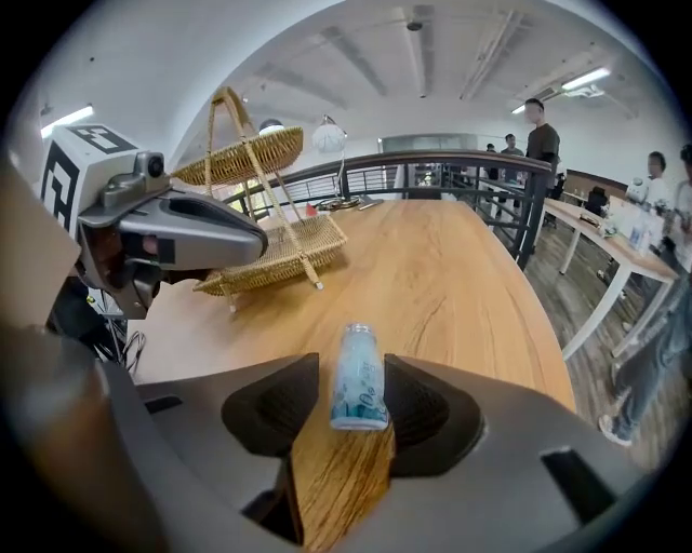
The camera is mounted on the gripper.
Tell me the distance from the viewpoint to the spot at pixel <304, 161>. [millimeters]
6235 mm.
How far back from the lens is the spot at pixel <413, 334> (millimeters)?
155 mm.
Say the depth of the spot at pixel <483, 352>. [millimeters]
120 mm.
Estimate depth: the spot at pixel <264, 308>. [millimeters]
224 mm.
